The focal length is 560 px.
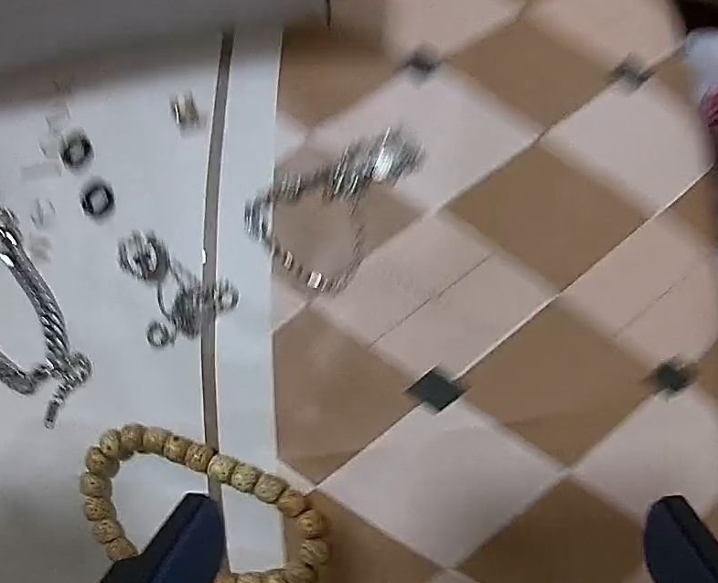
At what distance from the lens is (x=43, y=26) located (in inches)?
7.23

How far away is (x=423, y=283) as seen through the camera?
19.1cm

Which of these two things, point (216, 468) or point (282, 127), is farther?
point (282, 127)

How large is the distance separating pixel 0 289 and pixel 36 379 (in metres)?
0.042

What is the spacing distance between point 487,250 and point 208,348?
0.102 metres

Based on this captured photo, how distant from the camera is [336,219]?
0.197 metres

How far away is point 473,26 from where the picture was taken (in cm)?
20.8

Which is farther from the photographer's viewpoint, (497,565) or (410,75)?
(410,75)

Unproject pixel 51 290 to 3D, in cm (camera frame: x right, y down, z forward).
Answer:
(-12.1, -0.3, 19.9)

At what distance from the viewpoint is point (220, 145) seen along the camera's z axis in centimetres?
20.5

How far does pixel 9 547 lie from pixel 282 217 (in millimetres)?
175

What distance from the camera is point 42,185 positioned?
207mm

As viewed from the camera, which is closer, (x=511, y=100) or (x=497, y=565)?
(x=497, y=565)

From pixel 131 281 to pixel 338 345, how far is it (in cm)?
8.1

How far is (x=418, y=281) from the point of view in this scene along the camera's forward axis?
192mm

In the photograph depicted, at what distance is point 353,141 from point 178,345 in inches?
3.77

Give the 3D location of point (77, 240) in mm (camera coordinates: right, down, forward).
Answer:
(-111, -22, 202)

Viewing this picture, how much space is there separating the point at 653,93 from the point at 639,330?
3.94 inches

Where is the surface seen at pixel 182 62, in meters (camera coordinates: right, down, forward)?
(-0.075, -0.095, 0.213)

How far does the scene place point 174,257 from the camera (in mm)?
198

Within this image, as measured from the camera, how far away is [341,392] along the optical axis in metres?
0.187
